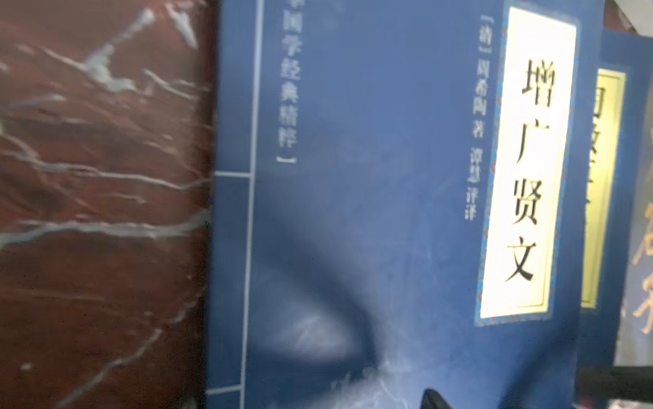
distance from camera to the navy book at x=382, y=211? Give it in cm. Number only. 10.4
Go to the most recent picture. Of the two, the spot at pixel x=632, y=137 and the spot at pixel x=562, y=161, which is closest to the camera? spot at pixel x=562, y=161
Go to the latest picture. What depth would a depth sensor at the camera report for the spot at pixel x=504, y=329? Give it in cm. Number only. 12.7
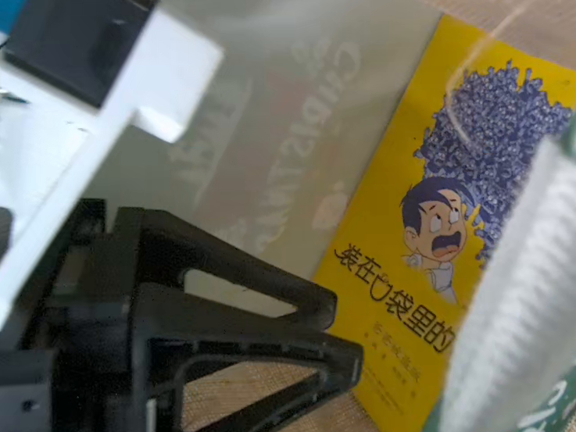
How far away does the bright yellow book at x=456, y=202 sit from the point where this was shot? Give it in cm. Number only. 27.0
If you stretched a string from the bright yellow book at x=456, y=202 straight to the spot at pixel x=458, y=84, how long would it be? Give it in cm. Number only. 6.0
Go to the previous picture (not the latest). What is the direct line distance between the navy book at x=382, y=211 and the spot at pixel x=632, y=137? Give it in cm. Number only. 12.9
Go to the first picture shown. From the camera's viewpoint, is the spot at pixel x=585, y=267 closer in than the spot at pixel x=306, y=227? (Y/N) N
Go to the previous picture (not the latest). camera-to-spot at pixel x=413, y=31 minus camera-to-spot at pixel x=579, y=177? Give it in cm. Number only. -3.4
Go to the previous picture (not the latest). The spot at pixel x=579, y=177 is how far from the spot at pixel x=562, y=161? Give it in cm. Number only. 1.1
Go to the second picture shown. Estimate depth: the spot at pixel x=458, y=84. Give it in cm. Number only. 27.2
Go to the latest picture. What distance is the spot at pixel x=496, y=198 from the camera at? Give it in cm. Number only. 25.3
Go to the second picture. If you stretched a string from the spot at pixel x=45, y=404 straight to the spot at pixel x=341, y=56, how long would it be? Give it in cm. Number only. 19.3
